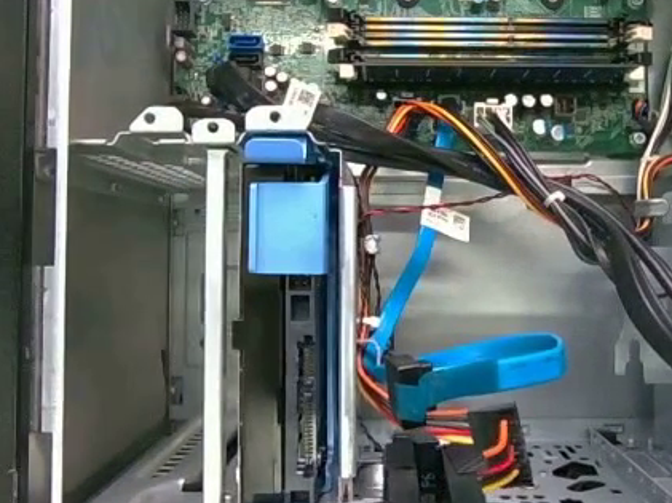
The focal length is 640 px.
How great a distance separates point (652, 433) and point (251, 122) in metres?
0.269

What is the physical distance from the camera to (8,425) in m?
0.170

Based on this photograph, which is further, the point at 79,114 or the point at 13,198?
the point at 79,114

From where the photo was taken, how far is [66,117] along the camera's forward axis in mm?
177

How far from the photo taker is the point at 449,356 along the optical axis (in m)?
0.205

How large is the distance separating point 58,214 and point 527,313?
0.240 meters

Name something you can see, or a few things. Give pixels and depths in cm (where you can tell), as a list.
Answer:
- disk [299, 384]: 18.6 cm
- blue cable [490, 356]
- plug [479, 443]

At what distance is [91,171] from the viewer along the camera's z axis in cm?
23.8

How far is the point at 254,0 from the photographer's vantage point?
0.324 m

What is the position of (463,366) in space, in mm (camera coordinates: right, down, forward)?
(41, 36, 199)

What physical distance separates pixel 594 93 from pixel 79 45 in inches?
9.46

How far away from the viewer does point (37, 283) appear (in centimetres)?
17.6

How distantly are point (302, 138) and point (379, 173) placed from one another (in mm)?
152

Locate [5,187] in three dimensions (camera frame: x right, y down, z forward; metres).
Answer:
(-0.086, -0.017, 0.171)

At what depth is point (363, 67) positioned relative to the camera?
0.966ft

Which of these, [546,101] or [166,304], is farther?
[166,304]

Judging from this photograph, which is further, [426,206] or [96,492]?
[426,206]

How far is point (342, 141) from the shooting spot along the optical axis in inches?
10.15
